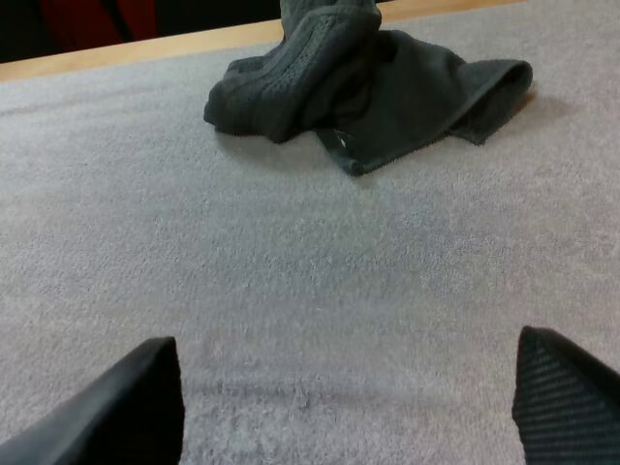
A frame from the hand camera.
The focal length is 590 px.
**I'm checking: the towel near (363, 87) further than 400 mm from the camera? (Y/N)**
Y

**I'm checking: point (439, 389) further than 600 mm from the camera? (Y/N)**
N

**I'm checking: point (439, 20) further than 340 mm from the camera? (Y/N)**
Y

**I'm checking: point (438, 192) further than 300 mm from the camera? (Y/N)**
Y

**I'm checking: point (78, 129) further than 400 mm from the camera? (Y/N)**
Y

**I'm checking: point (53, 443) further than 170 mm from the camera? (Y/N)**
N

